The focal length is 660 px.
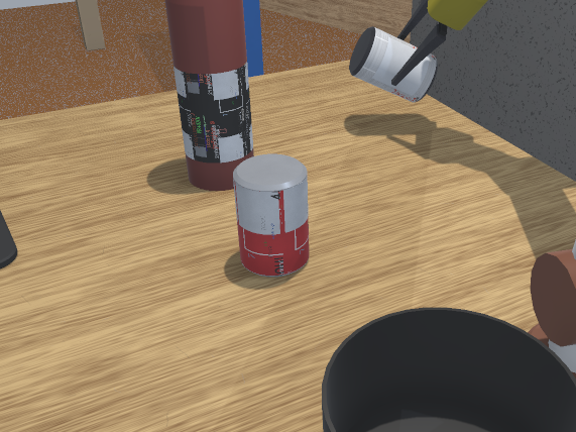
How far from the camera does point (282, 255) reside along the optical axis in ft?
2.199

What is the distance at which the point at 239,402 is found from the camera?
0.547 meters

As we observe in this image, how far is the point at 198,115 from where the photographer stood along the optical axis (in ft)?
2.605

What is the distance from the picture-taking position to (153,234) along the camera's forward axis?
76.6 cm

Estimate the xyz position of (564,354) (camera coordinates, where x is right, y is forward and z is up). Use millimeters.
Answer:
(220, 509, -110)

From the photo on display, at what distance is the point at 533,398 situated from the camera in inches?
18.65

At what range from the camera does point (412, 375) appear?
20.58 inches

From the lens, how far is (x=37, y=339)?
624mm

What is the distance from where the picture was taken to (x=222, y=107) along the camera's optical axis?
788 millimetres

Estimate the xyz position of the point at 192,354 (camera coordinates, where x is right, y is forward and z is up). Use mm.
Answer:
(-85, 597, -124)

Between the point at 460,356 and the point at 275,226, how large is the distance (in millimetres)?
228

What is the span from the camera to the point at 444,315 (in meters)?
0.491

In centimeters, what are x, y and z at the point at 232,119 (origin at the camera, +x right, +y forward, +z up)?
(-6.7, 80.1, 11.7)
